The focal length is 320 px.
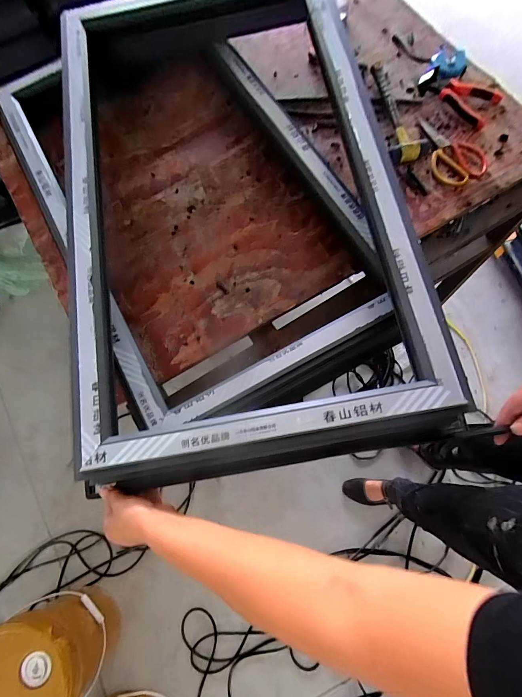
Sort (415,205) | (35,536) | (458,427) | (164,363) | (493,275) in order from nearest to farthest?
1. (458,427)
2. (164,363)
3. (415,205)
4. (35,536)
5. (493,275)

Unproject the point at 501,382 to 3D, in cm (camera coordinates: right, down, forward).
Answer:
(92.5, 15.2, 125.0)

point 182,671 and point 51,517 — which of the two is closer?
point 182,671

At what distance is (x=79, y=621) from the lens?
32.37 inches

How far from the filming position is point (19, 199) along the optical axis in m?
0.735

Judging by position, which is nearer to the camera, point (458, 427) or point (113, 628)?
point (458, 427)

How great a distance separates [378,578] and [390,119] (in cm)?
88.0

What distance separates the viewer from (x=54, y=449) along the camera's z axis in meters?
1.264

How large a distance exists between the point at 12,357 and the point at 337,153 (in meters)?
1.619

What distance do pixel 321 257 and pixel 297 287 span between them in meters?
0.079

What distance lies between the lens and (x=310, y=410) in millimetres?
385

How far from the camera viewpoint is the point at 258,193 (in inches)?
28.77

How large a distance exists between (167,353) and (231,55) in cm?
62.0

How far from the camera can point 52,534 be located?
3.625ft

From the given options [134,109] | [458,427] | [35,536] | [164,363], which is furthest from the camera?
[35,536]

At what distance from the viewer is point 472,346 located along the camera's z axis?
4.452ft

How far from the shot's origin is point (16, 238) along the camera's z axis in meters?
1.436

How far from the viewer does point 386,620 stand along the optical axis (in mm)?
189

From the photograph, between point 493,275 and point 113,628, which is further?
point 493,275

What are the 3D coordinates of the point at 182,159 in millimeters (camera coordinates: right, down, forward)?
(-174, -391, 767)

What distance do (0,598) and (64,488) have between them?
421 millimetres

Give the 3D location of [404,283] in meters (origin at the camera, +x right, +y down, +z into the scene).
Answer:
(0.189, -0.076, 0.448)

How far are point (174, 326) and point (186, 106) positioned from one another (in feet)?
1.730
